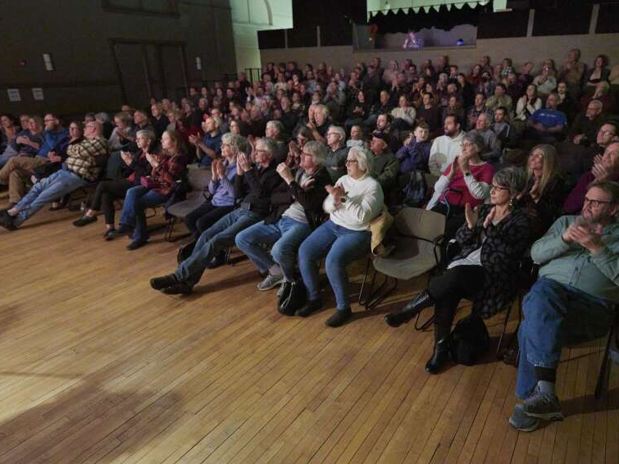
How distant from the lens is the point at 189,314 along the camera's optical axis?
10.1 ft

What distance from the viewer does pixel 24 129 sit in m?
6.11

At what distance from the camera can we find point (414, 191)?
3.76 meters

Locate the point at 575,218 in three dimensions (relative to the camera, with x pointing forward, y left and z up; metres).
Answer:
(2.16, -1.49, 0.08)

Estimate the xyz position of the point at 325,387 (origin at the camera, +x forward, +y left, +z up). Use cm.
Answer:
(232, -10, -91)

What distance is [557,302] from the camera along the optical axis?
6.43 ft

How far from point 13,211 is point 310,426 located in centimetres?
465

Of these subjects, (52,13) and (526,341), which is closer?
(526,341)

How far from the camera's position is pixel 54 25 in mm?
9266

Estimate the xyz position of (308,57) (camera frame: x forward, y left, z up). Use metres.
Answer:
(12.16, 0.02, 5.42)

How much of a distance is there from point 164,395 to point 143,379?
0.23m

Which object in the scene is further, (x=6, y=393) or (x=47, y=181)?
(x=47, y=181)

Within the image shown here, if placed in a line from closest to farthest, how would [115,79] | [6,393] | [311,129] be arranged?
[6,393] → [311,129] → [115,79]

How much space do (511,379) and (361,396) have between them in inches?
35.2

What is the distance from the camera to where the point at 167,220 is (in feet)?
16.0

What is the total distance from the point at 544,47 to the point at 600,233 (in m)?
8.48

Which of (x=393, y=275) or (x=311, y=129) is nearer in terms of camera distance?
(x=393, y=275)

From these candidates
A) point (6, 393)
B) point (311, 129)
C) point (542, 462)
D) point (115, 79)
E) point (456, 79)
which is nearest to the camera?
point (542, 462)

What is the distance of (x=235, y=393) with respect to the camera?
7.59 feet

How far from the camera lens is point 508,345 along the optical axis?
8.29 feet

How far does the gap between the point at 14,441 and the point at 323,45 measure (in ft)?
39.4

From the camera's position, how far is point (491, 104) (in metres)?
6.18

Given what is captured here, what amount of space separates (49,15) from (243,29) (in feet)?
19.6
